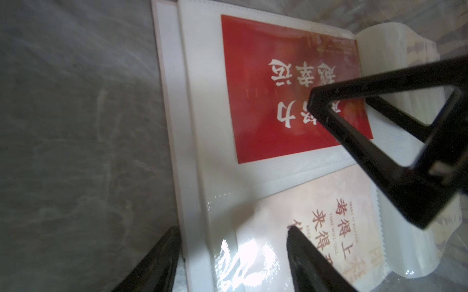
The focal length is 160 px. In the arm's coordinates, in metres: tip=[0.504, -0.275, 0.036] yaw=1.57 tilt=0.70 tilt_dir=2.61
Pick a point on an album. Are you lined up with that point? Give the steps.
Album: pixel (192, 126)
Where the gripper would land if lowered straight down: (226, 229)
Gap right in the image ≈ -0.023 m
Gap up in the image ≈ 0.062 m
Image right, in the arm's axes = (cos(yaw), sin(yaw)) = (cos(1.57), sin(1.57)) = (0.001, 1.000)
Image up, in the arm's axes = (-sin(yaw), cos(yaw)) = (-1.000, 0.001)
Move = gap right × image right + gap up × image up = -0.023 × (0.001, 1.000) + 0.062 × (-1.000, 0.001) = (-0.062, -0.023) m
Goal = tip + move = (0.504, -0.275) + (-0.062, -0.023) = (0.442, -0.298) m
Length of the move = √((-0.062)² + (-0.023)²) = 0.066 m
Lined up (within 0.02 m)? 0.066 ≥ 0.02, so no
